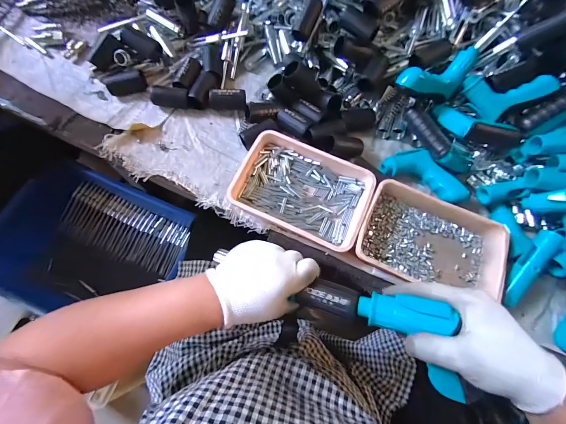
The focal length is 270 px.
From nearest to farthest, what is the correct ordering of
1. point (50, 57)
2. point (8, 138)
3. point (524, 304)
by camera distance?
point (524, 304) → point (50, 57) → point (8, 138)

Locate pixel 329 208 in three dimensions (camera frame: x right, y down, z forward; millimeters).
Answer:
(76, -6, 441)

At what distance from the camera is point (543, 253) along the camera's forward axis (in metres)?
0.386

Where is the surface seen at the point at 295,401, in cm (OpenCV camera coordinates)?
(1.3, 18.6, 26.9)

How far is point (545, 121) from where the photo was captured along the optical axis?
437 millimetres

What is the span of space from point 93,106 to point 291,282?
482mm

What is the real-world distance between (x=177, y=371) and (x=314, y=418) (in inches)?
9.74

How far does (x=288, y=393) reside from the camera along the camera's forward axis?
276mm

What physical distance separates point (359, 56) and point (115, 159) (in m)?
0.440

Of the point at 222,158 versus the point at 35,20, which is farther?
the point at 35,20

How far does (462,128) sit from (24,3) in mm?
860

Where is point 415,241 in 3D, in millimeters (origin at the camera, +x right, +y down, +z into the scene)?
(208, 47, 430)

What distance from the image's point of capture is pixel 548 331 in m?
0.398

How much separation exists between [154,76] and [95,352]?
0.469 metres

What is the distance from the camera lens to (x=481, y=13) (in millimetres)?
452

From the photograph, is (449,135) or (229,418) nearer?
(229,418)

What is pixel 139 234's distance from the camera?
0.713 m

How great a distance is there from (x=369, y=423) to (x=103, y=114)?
23.02 inches

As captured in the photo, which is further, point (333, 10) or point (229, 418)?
point (333, 10)

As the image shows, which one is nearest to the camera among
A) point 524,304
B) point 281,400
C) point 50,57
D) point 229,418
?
point 229,418

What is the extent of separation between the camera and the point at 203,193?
44.2 centimetres

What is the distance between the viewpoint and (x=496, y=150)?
19.29 inches

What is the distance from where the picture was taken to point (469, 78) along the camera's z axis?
448 mm
